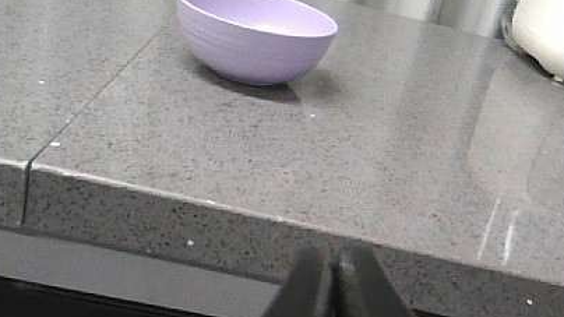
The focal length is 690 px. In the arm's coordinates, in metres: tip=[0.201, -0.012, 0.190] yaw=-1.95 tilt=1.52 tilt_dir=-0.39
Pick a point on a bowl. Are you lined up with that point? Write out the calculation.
Bowl: pixel (257, 37)
Where the gripper would land if lowered vertically: below the picture
Gap right in the picture ≈ -0.037 m
Gap up in the picture ≈ 0.408 m
Picture right, in the arm's axes = (cos(yaw), sin(yaw)) = (cos(-1.95), sin(-1.95)) = (-0.370, -0.929)
Picture up, in the arm's axes = (-sin(yaw), cos(yaw)) = (0.929, -0.370)
Move = gap right × picture right + gap up × picture up = -0.037 × (-0.370, -0.929) + 0.408 × (0.929, -0.370) = (0.393, -0.117) m
New position = tip + move = (0.201, -0.012) + (0.393, -0.117) = (0.594, -0.129) m
Length of the move = √(0.393² + (-0.117)²) = 0.410 m
Lined up (within 0.02 m)? 0.410 ≥ 0.02, so no
